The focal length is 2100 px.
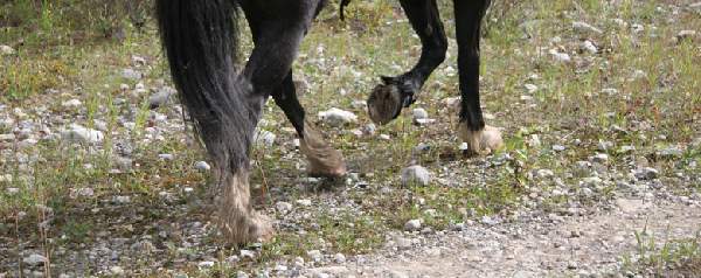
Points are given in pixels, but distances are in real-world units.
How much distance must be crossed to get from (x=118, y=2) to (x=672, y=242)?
9.24 m

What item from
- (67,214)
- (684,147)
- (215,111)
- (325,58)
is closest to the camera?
(215,111)

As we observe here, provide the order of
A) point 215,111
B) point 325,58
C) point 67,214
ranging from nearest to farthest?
point 215,111 < point 67,214 < point 325,58

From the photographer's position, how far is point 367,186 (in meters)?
11.5

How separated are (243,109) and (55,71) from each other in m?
6.87

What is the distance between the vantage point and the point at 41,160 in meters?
12.1

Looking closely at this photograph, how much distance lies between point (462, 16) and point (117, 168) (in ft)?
7.38

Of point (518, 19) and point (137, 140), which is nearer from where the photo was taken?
point (137, 140)

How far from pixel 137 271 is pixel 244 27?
9.01m

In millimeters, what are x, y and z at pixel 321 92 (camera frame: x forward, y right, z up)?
(15305, -208, 336)

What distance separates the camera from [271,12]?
938cm

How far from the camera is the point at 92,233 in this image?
400 inches

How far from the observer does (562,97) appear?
48.3ft

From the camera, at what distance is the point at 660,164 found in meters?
12.0

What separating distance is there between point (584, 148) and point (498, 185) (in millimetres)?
1448

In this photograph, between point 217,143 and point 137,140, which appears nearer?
point 217,143

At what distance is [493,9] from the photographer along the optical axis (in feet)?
61.9

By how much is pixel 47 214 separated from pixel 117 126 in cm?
315

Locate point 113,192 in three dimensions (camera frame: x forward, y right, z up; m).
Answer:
(11.40, -1.28, -0.29)

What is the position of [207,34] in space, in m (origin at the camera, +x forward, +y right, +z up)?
(8.99, -0.61, 0.45)

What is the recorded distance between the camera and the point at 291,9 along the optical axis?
368 inches

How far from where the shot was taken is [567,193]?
439 inches

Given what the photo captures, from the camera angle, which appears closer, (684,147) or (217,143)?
(217,143)
